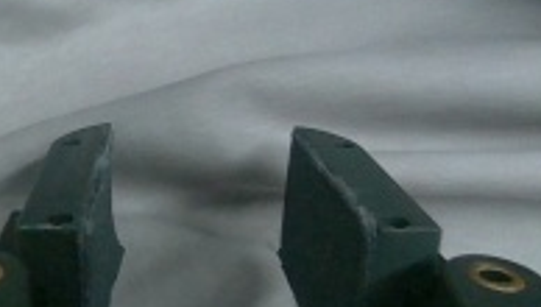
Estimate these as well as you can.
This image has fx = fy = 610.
Estimate the real-world distance between the point at <472, 135> and the grey cloth at <252, 4>. [cm]
Answer: 5.9 centimeters.
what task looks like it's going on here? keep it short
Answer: maybe handling cloth with a gripper
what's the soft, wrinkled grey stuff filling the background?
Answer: some grey fabric
If you measured from the camera, how much farther would the point at <475, 18> be than the point at <188, 76>? [cm]
Answer: 4.5 centimeters.
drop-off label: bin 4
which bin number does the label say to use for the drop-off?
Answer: the label says bin 4.
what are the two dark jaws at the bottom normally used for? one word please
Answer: gripping
